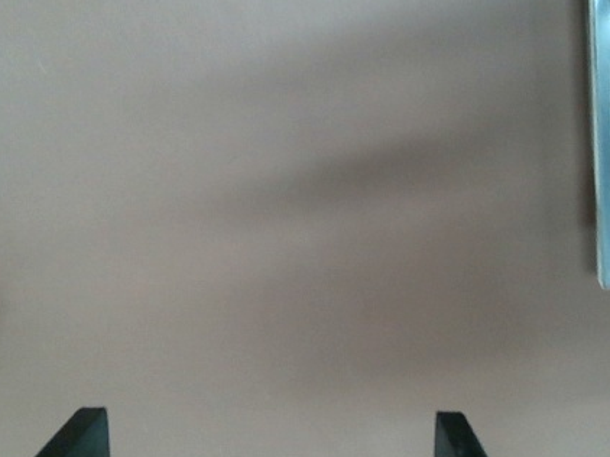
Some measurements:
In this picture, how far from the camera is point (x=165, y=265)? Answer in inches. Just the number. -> 19.0
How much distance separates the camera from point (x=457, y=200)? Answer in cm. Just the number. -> 43.5
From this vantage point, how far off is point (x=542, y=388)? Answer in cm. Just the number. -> 49.8
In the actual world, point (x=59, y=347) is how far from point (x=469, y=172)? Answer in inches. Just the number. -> 15.9
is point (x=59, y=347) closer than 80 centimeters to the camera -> Yes
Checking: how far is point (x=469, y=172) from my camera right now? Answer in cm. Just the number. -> 42.6
